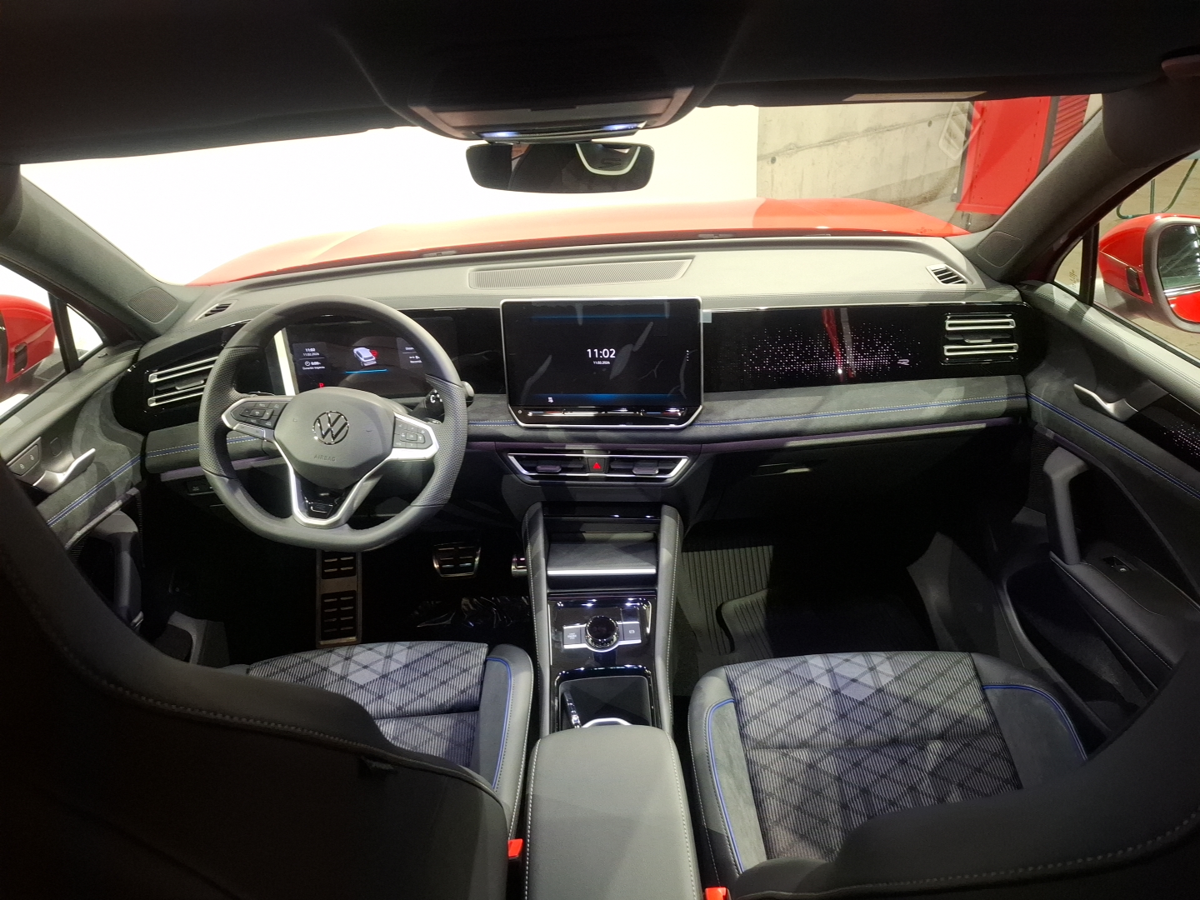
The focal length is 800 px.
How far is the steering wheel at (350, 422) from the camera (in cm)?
112.7
